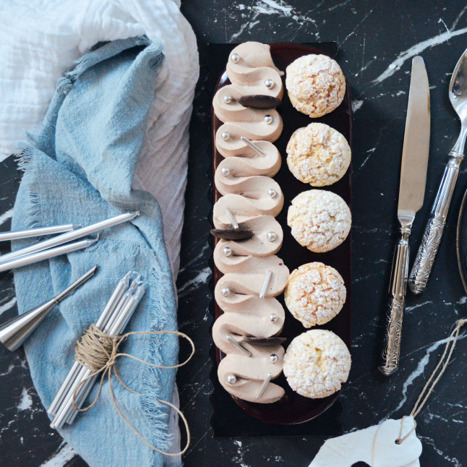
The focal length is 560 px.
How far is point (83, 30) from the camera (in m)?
0.351
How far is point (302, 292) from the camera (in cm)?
32.7
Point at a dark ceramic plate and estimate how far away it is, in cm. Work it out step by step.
Position in the image: (294, 250)
Edges: (297, 422), (303, 46)
Size in pixels = √((303 - 297)² + (422 - 46)²) = 376 px
Physical size ≈ 23.6 cm
Depth = focal length × physical size / size in pixels = 560 × 23.6 / 376 = 35.1 cm
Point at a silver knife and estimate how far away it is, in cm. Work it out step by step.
Position in the image: (408, 203)
Edges: (390, 374), (423, 61)
Size in pixels = √((423 - 390)² + (374 - 61)²) = 315 px
Physical size ≈ 21.1 cm
Depth = focal length × physical size / size in pixels = 560 × 21.1 / 315 = 37.5 cm
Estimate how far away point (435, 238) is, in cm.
36.9
